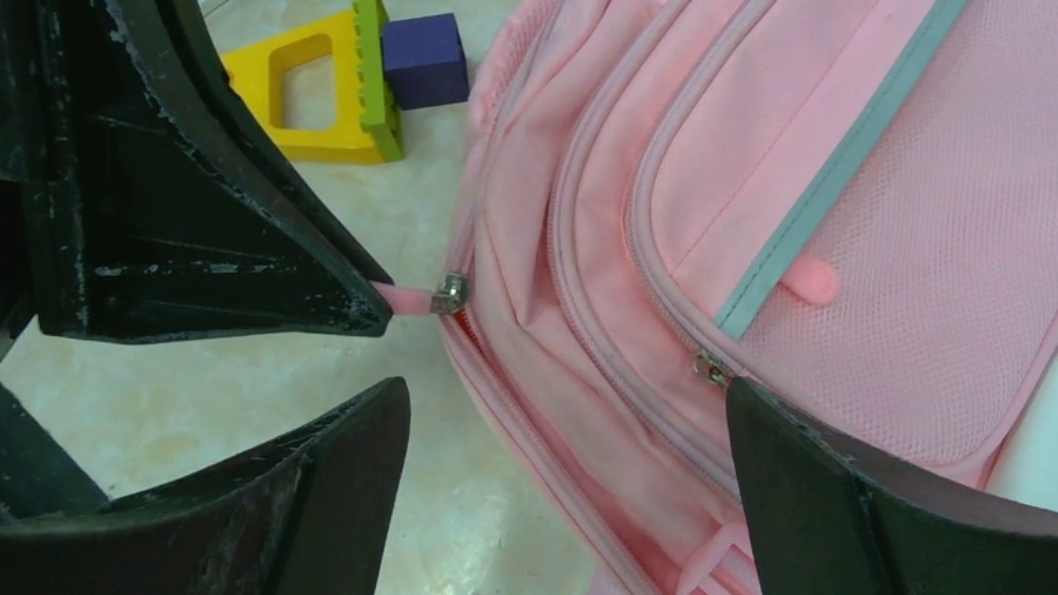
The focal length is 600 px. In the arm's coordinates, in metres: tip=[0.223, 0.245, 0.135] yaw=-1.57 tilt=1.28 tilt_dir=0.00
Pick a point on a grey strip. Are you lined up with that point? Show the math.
Grey strip: pixel (784, 244)
Going straight down, the gripper lands at: (572, 426)
Offset right in the image ≈ 0.066 m
Offset up in the image ≈ 0.052 m
Image right, in the arm's axes = (cos(yaw), sin(yaw)) = (cos(-1.57), sin(-1.57)) = (0.001, -1.000)
Image up, in the arm's axes = (-sin(yaw), cos(yaw)) = (1.000, 0.001)
Move = offset right · image right + offset up · image up = 0.066 · (0.001, -1.000) + 0.052 · (1.000, 0.001) = (0.052, -0.066) m
Target = tip + move = (0.223, 0.245) + (0.052, -0.066) = (0.275, 0.179) m
Length of the move = √(0.052² + (-0.066)²) = 0.084 m
Lined up (within 0.02 m)? 0.084 ≥ 0.02, so no
